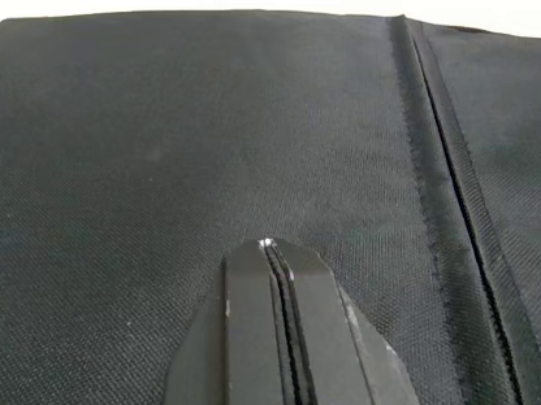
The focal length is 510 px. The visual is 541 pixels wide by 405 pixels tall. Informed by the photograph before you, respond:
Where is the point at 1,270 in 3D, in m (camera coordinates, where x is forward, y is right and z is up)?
(0.108, -0.060, -0.015)

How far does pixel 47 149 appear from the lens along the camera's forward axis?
5.78 inches

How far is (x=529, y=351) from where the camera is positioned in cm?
9.5

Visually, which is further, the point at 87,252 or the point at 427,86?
the point at 427,86

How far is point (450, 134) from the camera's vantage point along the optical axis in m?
0.151

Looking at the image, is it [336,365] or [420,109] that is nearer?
[336,365]

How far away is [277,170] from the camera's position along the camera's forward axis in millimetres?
136

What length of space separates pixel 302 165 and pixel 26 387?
0.278 ft

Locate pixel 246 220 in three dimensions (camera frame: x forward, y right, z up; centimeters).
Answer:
(12.1, -0.6, -0.4)

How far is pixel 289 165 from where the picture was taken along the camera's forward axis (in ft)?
0.452

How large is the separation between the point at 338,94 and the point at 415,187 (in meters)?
0.048

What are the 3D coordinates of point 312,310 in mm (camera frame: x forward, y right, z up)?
(71, 6, -15)

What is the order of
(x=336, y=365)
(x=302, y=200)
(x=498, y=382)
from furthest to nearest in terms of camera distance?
(x=302, y=200)
(x=498, y=382)
(x=336, y=365)

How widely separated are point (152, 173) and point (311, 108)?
0.179 feet

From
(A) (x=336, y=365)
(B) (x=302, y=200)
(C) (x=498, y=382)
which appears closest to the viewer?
(A) (x=336, y=365)

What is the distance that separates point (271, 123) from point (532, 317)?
84 millimetres

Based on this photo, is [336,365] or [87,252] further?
[87,252]

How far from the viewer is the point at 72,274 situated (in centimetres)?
10.7

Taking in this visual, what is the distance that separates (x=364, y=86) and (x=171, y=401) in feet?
0.440

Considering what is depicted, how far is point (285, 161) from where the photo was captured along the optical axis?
139 mm

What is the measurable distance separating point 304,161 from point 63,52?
0.118m

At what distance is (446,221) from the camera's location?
0.402 ft

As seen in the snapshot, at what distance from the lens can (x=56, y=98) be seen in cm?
17.1
